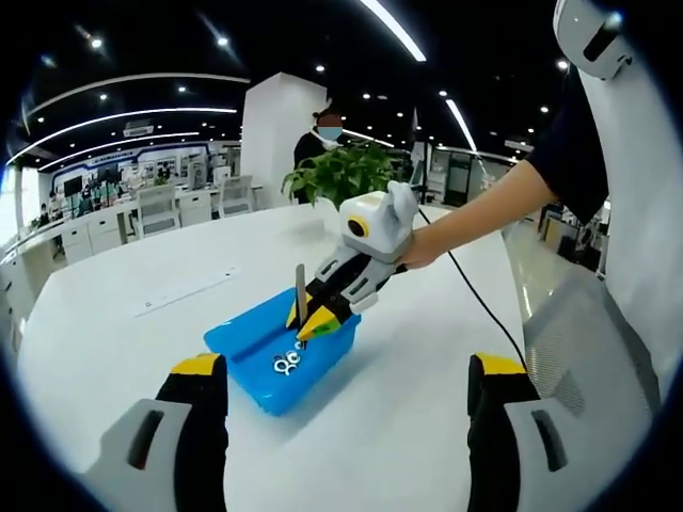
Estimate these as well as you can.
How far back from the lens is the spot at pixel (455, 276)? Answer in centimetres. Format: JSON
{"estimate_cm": 52.3}

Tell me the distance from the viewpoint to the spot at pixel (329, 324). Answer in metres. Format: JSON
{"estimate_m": 0.228}

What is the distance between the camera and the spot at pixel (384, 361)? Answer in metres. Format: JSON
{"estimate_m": 0.272}

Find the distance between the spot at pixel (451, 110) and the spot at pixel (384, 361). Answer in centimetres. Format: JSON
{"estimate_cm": 483.2}

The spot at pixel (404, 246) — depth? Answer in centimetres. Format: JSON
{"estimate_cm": 25.3}

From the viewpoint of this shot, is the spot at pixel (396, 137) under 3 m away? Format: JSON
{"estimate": false}

